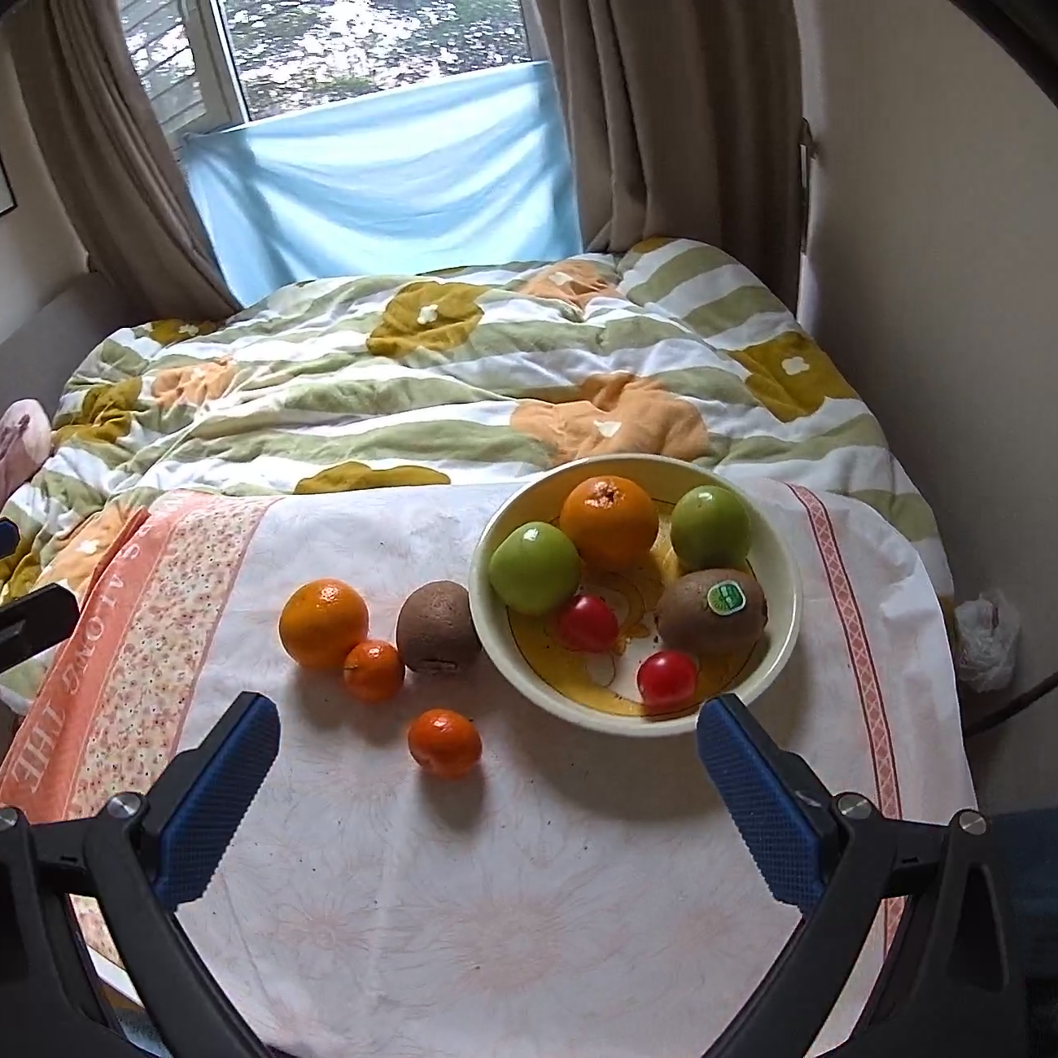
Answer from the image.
What distance is there between the kiwi near <436, 637> and the round red tomato near <586, 626>?
[1] 1.4 cm [2] 8.3 cm [3] 4.6 cm [4] 2.6 cm
=> [2] 8.3 cm
In terms of distance to the camera, which is greater: the round red tomato near <586, 626> or the cream ceramic bowl near <667, 479>?
[1] the round red tomato [2] the cream ceramic bowl
=> [2] the cream ceramic bowl
Hey, which is nearer the camera, the white cloth near <576, 898> or the kiwi near <436, 637>?
[1] the white cloth [2] the kiwi
=> [1] the white cloth
What's the round red tomato near <586, 626>'s width?
[1] 3.6 cm [2] 1.9 cm [3] 1.0 cm [4] 0.6 cm
=> [1] 3.6 cm
width of the kiwi near <436, 637>?
[1] 4.5 cm [2] 7.8 cm
=> [1] 4.5 cm
